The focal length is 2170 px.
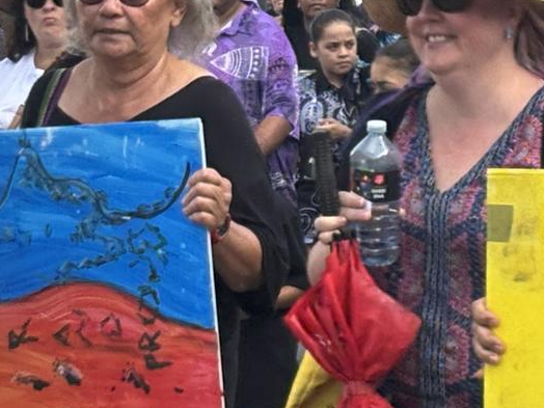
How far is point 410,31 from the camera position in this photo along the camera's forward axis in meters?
4.31

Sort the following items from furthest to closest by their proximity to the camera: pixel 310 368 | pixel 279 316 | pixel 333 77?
pixel 333 77 → pixel 279 316 → pixel 310 368

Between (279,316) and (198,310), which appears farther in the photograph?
(279,316)

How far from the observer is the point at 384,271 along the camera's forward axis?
422 cm

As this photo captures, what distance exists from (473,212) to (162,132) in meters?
0.82

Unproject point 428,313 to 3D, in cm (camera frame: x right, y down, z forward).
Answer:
(30, 21, 414)

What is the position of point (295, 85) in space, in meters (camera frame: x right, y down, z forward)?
(0.08, -0.43, 7.85)

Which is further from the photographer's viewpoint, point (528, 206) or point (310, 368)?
point (310, 368)

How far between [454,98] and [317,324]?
52 cm

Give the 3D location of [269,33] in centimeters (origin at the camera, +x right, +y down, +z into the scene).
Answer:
(-1, -61, 779)

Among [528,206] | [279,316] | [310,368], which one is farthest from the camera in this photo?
[279,316]

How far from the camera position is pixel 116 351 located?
4783 mm

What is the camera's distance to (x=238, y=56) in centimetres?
767

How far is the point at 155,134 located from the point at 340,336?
29.1 inches

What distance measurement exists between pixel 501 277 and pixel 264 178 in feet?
3.94

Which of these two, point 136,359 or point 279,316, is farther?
point 279,316

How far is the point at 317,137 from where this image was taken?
184 inches

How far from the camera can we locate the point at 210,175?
14.9 ft

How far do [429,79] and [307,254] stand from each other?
0.58 metres

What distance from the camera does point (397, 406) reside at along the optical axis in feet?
13.9

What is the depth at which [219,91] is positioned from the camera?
4805 mm

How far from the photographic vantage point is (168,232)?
4670 mm

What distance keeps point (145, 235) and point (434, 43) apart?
857 millimetres
